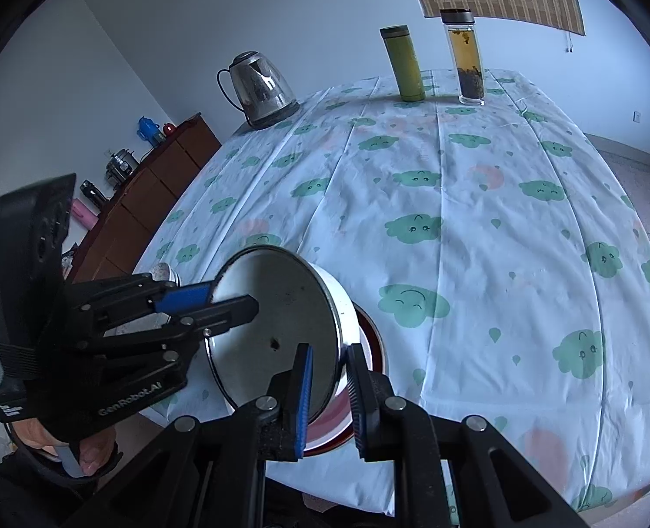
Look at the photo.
- If I'm looking through this camera, how far away is the surface at column 537, row 336?
a) 40.5 centimeters
b) 17.0 centimeters
c) 26.3 centimeters
d) 11.1 centimeters
- b) 17.0 centimeters
- Let me check the distance from the surface at column 178, row 152 to the surface at column 485, row 95.
a) 677.0 centimeters
b) 139.7 centimeters
c) 236.5 centimeters
d) 400.1 centimeters
- c) 236.5 centimeters
- Depth check: is the surface at column 458, row 372 in front of the surface at column 254, row 165 from the camera's point of view?
a) No
b) Yes
- b) Yes
- Determine whether the surface at column 485, row 95 or the surface at column 331, row 78 is closer to the camera.
a) the surface at column 485, row 95
b) the surface at column 331, row 78
- a) the surface at column 485, row 95
